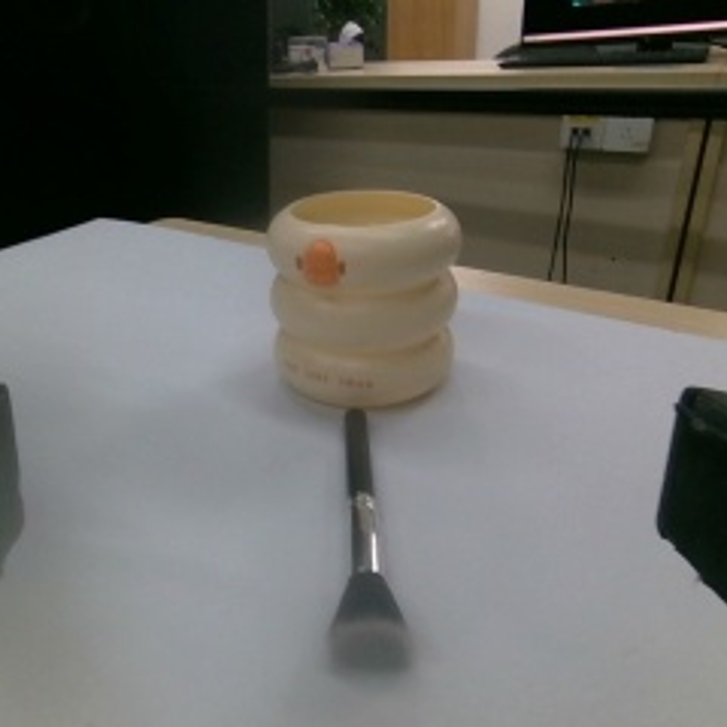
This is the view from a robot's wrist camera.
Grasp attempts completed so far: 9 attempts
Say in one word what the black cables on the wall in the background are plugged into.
Socket

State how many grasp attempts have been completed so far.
So far, 9 grasp attempts have been completed.

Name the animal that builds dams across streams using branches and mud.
The beaver

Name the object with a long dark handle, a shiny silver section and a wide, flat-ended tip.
A makeup brush

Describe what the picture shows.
A cream-coloured holder shaped like three stacked rings stands on a pale tabletop with a dark-handled brush lying in front of it, and a desk and wall sockets are in the background.

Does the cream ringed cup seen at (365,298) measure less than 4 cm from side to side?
No.

